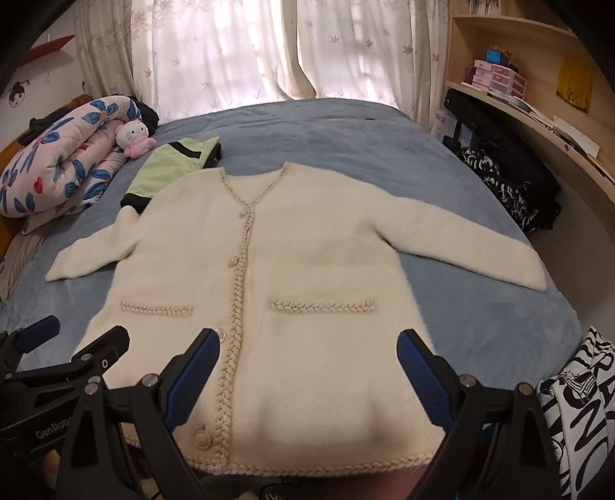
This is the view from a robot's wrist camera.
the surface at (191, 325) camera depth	11.2 inches
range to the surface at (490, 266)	13.7 inches
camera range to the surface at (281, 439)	7.4 inches
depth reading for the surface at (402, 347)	4.2 inches
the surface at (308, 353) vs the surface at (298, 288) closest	the surface at (308, 353)
